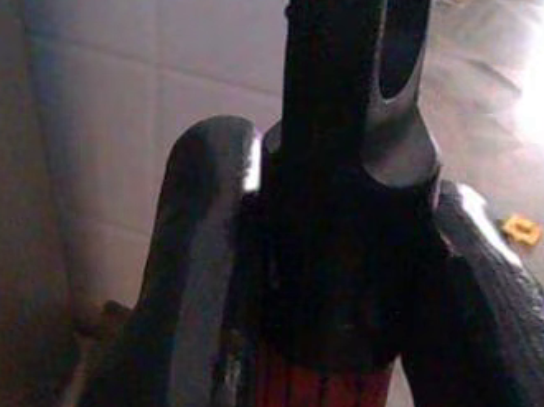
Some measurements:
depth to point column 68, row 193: 833 millimetres.
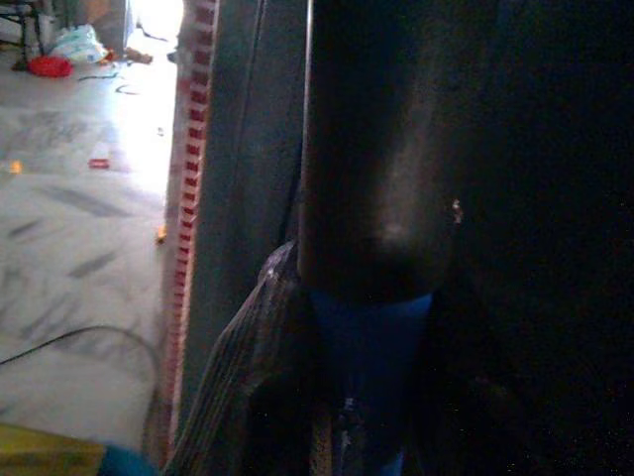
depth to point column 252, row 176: 450 millimetres.
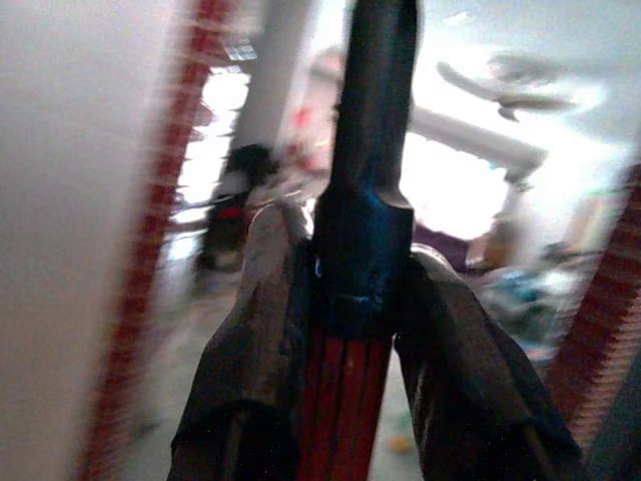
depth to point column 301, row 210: 105 millimetres.
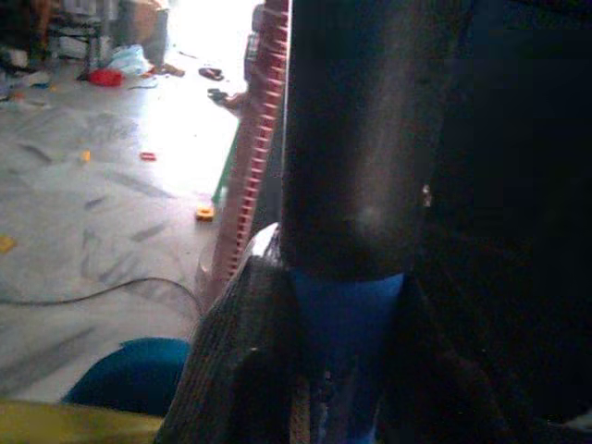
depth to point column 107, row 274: 1204 millimetres.
